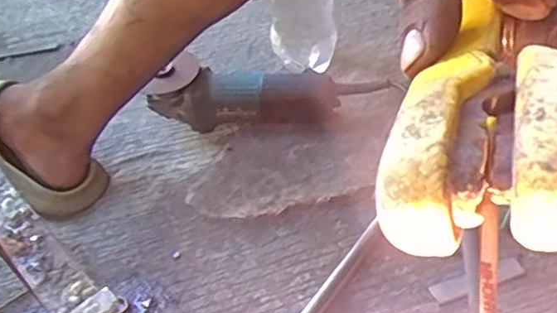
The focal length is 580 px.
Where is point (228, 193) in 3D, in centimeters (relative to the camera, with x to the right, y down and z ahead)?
(-6.0, 4.5, 70.2)

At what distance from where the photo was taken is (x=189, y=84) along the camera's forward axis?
0.743 m

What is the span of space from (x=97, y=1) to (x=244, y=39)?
0.322 metres

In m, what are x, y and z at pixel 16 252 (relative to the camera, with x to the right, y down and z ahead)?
(-0.128, 0.047, 0.285)

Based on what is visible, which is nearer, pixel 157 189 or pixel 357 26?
pixel 157 189

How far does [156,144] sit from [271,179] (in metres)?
0.178

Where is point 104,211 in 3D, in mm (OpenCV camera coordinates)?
(-209, 67, 702)

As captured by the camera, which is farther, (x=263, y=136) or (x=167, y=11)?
(x=263, y=136)

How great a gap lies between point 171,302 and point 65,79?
0.276m

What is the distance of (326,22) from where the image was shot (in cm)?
81.6

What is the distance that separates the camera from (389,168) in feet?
0.413

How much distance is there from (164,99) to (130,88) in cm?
10.8

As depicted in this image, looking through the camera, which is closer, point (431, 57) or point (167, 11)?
point (431, 57)

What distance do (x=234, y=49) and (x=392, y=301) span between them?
1.697ft

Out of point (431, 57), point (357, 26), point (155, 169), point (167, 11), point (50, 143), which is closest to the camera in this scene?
point (431, 57)

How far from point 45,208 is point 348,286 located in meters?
0.367

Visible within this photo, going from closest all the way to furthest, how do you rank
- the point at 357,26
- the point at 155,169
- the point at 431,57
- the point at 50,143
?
1. the point at 431,57
2. the point at 50,143
3. the point at 155,169
4. the point at 357,26

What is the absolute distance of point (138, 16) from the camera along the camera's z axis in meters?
0.598

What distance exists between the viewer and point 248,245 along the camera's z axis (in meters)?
0.646

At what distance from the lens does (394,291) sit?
586mm

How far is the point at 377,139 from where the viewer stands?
75.0cm

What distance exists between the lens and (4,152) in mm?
685

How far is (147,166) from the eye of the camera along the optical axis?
29.58 inches
